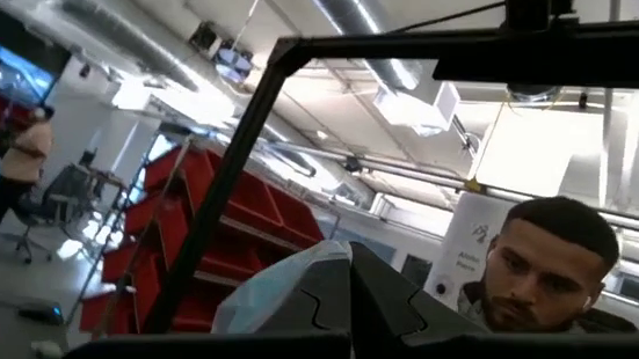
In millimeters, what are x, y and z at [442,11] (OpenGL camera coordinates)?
(737, 1012, -2296)

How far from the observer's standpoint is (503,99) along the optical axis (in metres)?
2.673

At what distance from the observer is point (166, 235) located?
2.097 m

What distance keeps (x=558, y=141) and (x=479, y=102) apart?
58.7 centimetres

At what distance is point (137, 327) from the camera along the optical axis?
1922mm

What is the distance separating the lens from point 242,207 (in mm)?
2105

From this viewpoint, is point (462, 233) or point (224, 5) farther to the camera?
point (224, 5)

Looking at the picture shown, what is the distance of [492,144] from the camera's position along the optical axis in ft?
9.129

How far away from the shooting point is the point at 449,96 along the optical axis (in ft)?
9.062

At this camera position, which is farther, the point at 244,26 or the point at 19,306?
the point at 244,26

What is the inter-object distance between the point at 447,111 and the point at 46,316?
257.9 cm

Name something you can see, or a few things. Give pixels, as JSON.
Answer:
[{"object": "person", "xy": [547, 265]}]

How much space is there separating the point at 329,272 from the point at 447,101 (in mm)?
2882

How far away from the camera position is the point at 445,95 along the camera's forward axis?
2743 millimetres

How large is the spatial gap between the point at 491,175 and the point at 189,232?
8.269ft

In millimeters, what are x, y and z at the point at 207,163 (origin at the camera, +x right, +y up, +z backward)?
(-645, 89, -2145)

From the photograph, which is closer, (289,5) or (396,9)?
(396,9)

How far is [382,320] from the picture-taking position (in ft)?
0.214
